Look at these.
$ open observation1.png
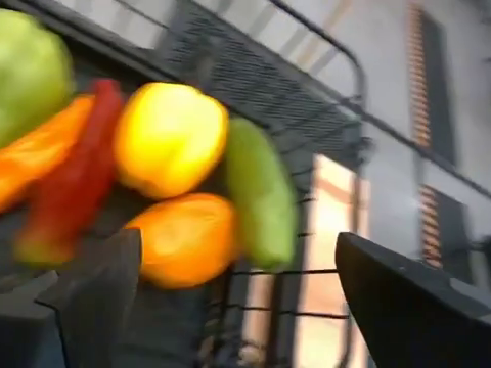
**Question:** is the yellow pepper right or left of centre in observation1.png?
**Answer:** Left

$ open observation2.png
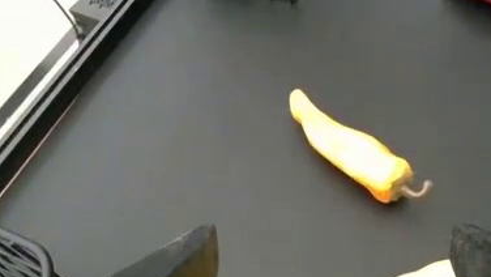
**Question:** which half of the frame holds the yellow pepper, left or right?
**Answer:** Right

